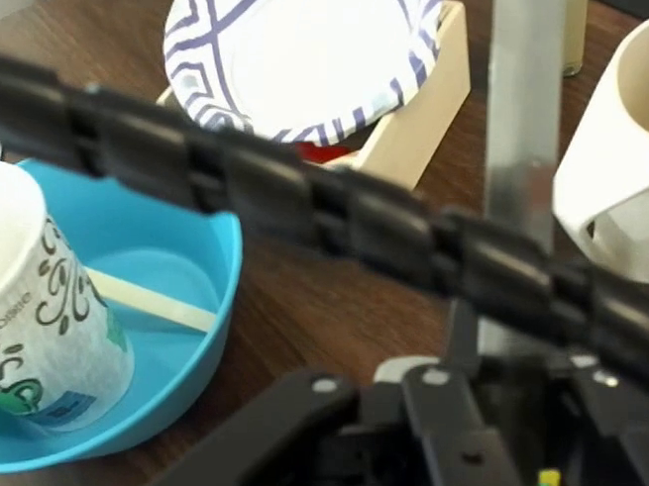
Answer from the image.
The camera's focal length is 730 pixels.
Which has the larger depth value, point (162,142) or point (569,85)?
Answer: Point (569,85)
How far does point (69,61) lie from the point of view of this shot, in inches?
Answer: 22.1 inches
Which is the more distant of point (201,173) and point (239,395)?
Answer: Point (239,395)
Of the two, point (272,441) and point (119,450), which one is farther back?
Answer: Point (119,450)
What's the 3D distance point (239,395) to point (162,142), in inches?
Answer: 11.6 inches
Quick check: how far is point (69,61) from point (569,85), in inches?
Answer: 14.3 inches
